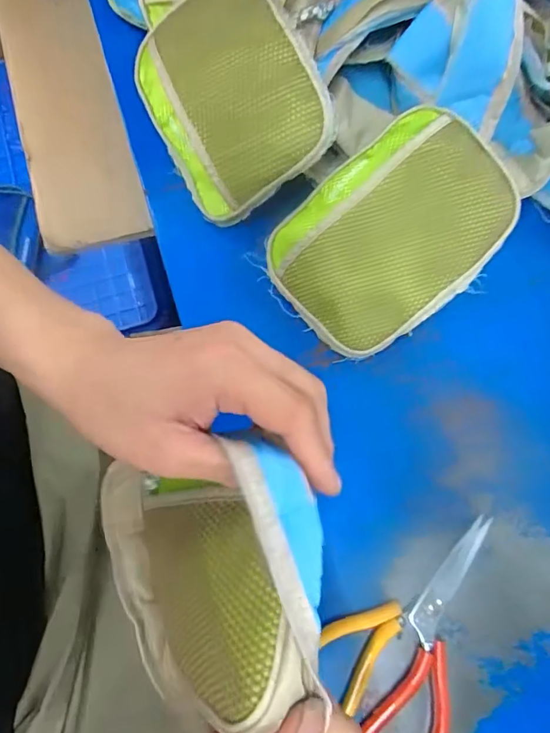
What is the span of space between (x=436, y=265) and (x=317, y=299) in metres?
0.096

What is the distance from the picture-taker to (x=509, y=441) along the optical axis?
1.209 ft

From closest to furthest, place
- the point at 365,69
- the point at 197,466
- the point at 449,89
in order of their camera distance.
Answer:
1. the point at 197,466
2. the point at 449,89
3. the point at 365,69

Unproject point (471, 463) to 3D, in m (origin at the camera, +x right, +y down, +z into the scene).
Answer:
(0.155, 0.076, 0.364)

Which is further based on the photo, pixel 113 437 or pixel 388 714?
pixel 388 714

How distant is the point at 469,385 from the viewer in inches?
14.87

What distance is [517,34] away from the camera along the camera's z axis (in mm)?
335

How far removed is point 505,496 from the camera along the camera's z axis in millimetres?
354

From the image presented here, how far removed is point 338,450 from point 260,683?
198 millimetres

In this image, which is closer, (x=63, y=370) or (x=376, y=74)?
(x=63, y=370)

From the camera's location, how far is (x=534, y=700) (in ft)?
1.058

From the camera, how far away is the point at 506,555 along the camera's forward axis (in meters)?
0.342

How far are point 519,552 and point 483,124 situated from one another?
33.3cm

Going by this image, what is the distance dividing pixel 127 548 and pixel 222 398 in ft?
0.650

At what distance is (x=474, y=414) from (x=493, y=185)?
0.592ft

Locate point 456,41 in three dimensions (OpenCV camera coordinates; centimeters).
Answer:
(13.0, -23.2, 32.9)

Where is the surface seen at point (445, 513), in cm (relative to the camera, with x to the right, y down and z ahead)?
(13.0, 11.2, 35.1)

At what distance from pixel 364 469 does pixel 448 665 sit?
0.145 metres

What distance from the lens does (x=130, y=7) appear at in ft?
1.350

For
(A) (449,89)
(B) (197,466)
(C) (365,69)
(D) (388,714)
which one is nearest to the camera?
(B) (197,466)

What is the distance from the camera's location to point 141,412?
0.213m

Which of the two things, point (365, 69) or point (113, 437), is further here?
point (365, 69)

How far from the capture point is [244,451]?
0.711ft
